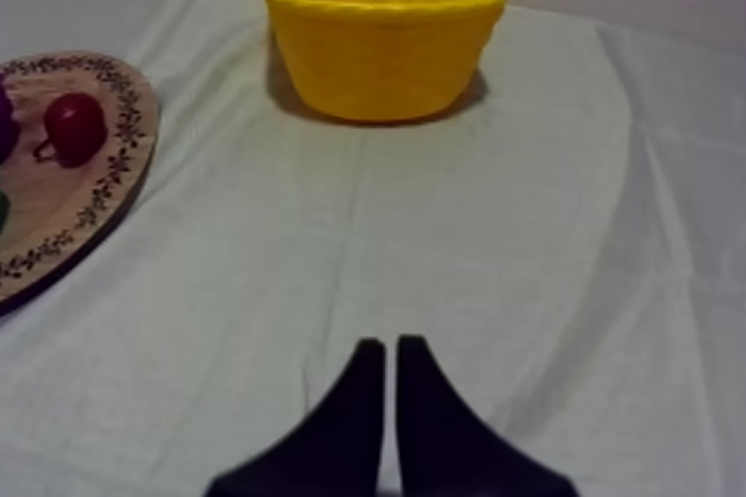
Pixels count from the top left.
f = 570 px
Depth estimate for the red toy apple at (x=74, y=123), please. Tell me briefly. 33.7 centimetres from the camera.
